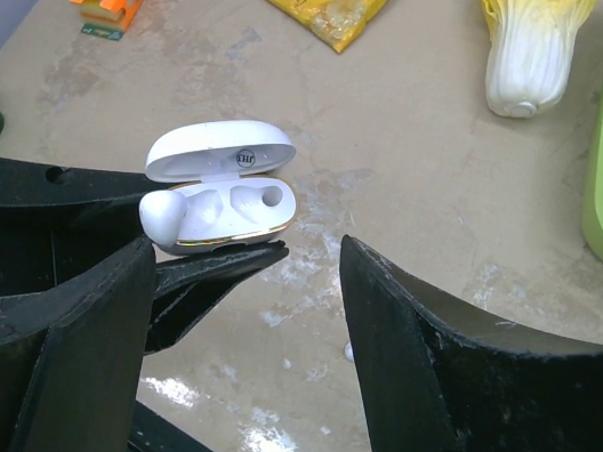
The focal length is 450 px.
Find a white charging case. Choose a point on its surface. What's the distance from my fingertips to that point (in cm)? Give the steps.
Where the fingertips would meet: pixel (248, 247), depth ≈ 14.9 cm
White charging case: pixel (244, 206), depth ≈ 16.1 cm
Ahead = object depth - fingertip depth = 16.1 - 14.9 = 1.2 cm
Right of the fingertips ≈ -0.1 cm
Down from the fingertips ≈ -1.3 cm
Distance = sqrt(ahead^2 + right^2 + down^2) = sqrt(1.2^2 + (-0.1)^2 + (-1.3)^2) = 1.8 cm
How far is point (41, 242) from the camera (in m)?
0.175
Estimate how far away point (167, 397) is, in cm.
46.5
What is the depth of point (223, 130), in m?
0.151
